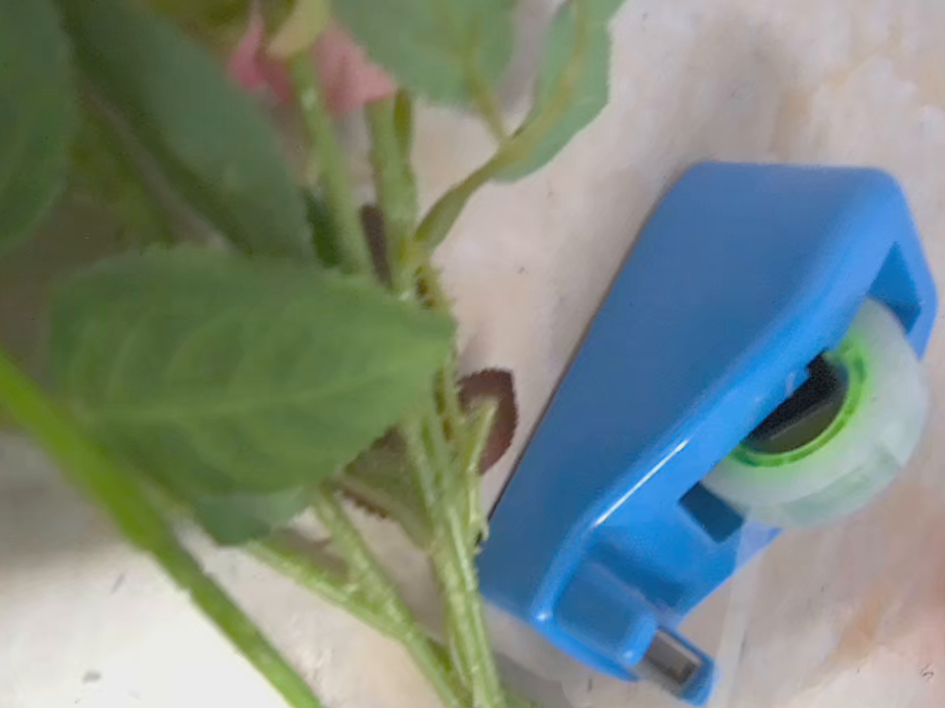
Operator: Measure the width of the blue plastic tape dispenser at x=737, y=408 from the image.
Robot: around 2.7 inches
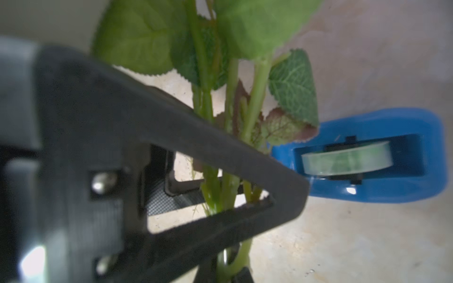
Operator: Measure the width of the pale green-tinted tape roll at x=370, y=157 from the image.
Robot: around 0.5 inches
